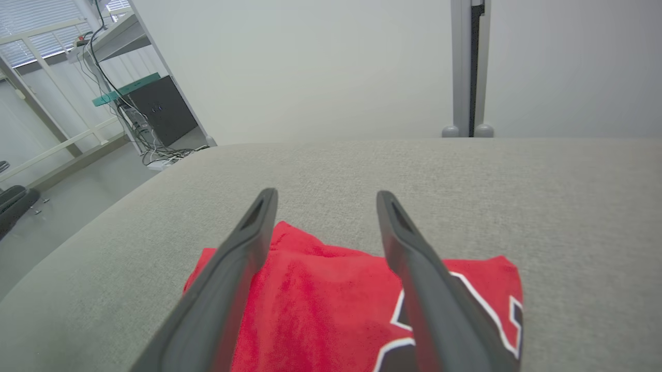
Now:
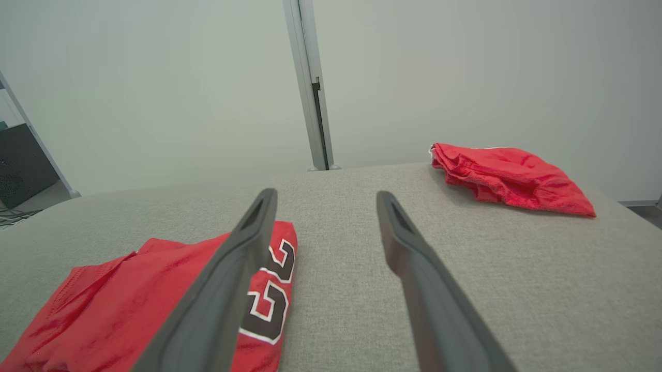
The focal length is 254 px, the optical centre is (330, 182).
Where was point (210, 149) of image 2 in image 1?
[328, 99]
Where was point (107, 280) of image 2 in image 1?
hidden
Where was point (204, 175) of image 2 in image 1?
[320, 129]
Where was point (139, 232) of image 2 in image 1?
hidden
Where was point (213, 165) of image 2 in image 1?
[330, 118]
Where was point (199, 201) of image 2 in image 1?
[329, 170]
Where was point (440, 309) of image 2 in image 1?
on the gripper
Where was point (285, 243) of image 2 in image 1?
[516, 305]
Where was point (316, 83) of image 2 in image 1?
[479, 6]
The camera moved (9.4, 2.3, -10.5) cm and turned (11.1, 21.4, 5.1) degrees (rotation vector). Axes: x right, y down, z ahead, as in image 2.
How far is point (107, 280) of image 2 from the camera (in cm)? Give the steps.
Same point in image 1: hidden, so can't triangulate
Depth by eye ~ 22.6 cm
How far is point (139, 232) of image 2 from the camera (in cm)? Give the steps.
Same point in image 1: hidden, so can't triangulate
Depth by eye ~ 36.6 cm
